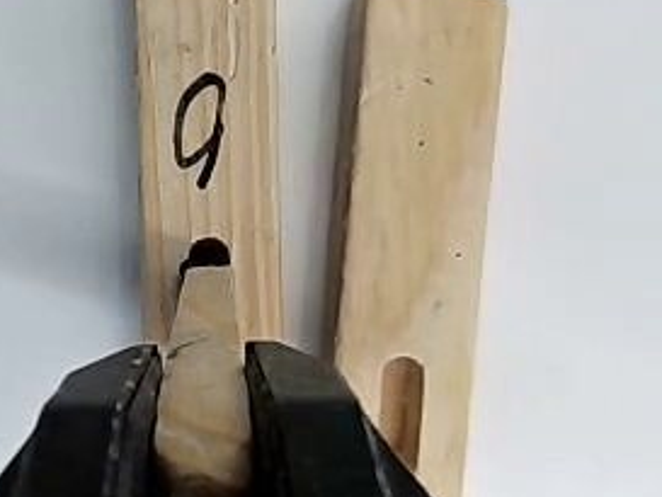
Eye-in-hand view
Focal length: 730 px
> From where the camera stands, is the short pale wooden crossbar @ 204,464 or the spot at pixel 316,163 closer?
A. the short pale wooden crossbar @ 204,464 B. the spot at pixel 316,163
A.
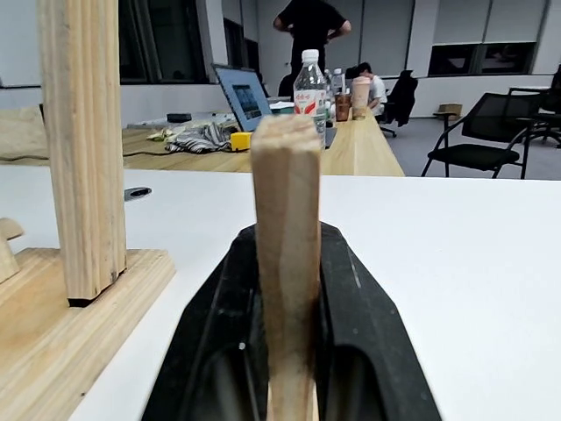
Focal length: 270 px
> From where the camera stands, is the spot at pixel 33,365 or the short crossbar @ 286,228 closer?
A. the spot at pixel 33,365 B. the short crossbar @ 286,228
B.
